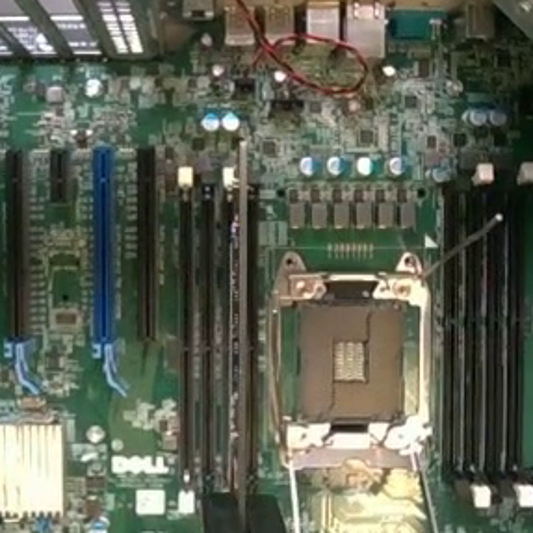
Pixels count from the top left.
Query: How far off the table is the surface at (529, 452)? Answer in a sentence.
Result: Its height is 0 mm.
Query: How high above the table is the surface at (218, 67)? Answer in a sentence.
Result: It's 20 mm up.
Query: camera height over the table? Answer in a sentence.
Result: It's 351 mm up.
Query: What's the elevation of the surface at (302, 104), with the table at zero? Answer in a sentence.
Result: Its height is 17 mm.
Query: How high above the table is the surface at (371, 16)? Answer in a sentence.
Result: Its height is 39 mm.
